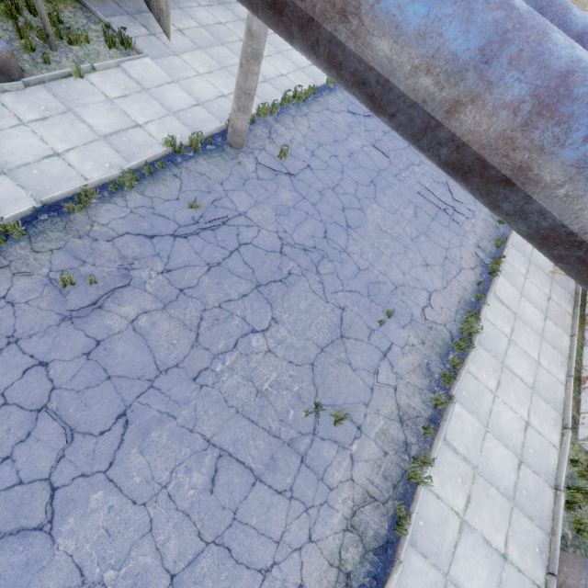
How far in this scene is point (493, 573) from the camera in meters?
5.37

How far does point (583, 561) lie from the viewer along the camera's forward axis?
5488 mm

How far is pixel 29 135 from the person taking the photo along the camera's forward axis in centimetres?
618

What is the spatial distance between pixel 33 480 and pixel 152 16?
12.7m

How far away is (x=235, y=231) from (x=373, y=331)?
3967 mm

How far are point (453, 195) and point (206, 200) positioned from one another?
874cm

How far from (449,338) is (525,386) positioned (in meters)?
2.46

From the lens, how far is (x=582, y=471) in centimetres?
691

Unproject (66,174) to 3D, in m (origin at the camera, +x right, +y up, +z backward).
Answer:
(-4.69, 2.47, -6.07)

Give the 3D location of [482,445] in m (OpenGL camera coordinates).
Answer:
(4.19, -3.36, -6.53)

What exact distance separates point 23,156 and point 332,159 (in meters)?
7.60

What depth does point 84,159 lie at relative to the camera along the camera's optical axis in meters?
6.35

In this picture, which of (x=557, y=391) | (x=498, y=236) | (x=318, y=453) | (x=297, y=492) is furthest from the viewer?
(x=498, y=236)

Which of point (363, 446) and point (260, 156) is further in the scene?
point (260, 156)

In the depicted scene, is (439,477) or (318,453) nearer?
(318,453)

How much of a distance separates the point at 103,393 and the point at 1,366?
1.46m

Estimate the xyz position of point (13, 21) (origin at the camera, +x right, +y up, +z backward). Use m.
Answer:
(-6.68, 6.48, -6.99)

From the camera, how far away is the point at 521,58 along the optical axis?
103cm

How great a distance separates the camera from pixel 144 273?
18.7ft

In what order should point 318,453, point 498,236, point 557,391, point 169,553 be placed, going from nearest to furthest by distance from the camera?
point 169,553
point 318,453
point 557,391
point 498,236

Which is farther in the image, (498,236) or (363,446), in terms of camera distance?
(498,236)

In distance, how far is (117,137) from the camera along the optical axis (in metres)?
6.90

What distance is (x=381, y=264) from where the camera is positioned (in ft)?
26.1
